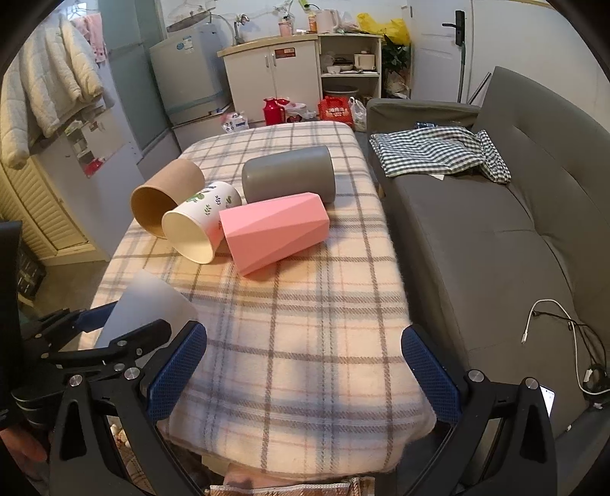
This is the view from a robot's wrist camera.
<question>What's the depth to the spot at pixel (463,115) (centimeters)?</question>
<answer>74.2 cm</answer>
<question>Quick one: depth of the spot at pixel (306,355) (centimeters)?</question>
<answer>17.9 cm</answer>
<question>If I'm looking through this camera, how far away is the plaid-covered table @ (305,324) (centimeters)?</question>
<answer>19.6 cm</answer>
